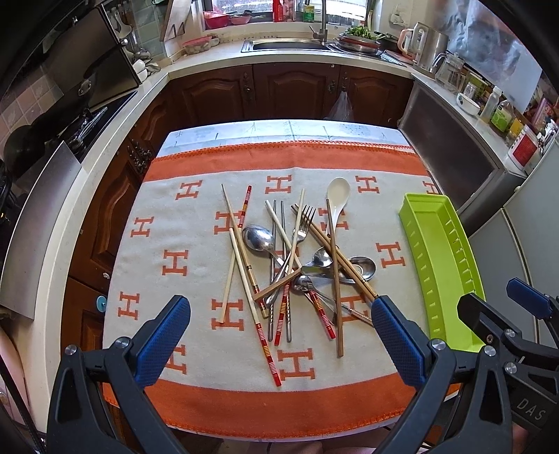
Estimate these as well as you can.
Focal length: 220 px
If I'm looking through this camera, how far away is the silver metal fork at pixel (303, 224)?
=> I'd estimate 14 in.
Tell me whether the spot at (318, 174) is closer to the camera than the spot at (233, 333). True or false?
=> False
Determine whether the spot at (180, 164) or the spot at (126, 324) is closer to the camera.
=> The spot at (126, 324).
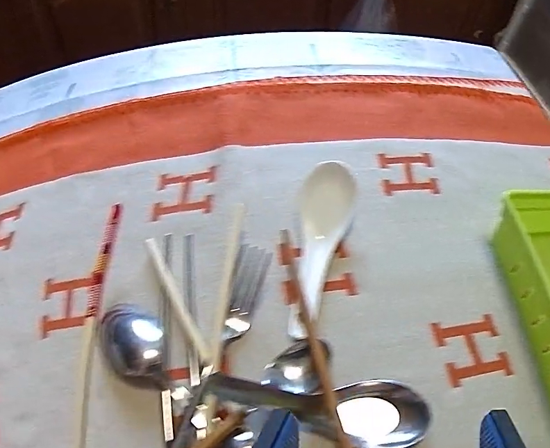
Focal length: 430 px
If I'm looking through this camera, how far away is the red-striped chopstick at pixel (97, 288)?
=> I'd estimate 11 in.
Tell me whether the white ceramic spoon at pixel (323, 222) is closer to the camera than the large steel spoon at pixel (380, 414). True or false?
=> False
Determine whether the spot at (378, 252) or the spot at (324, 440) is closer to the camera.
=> The spot at (324, 440).
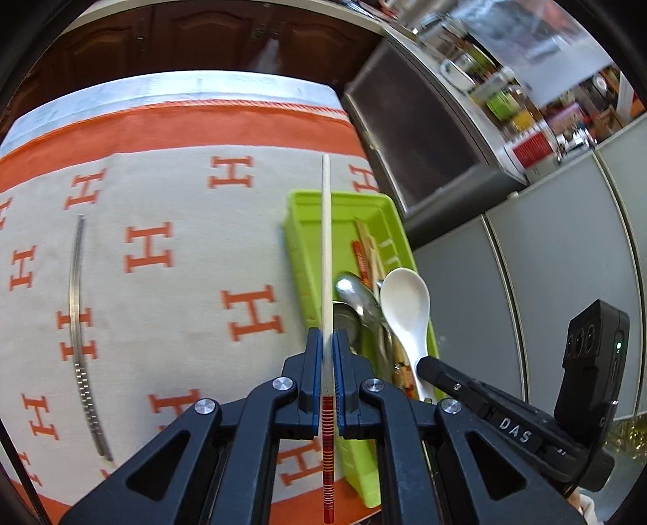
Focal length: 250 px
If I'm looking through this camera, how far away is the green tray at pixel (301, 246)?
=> I'd estimate 8 in.
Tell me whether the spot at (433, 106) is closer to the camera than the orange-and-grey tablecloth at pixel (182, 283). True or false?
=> False
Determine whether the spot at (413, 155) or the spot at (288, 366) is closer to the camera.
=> The spot at (288, 366).
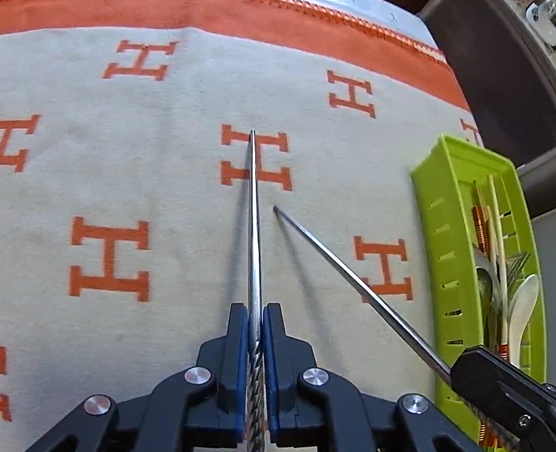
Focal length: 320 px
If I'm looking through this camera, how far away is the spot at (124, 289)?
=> I'd estimate 6 in.
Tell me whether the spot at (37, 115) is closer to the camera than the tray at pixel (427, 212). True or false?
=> True
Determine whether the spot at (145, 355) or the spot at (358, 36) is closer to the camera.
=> The spot at (145, 355).
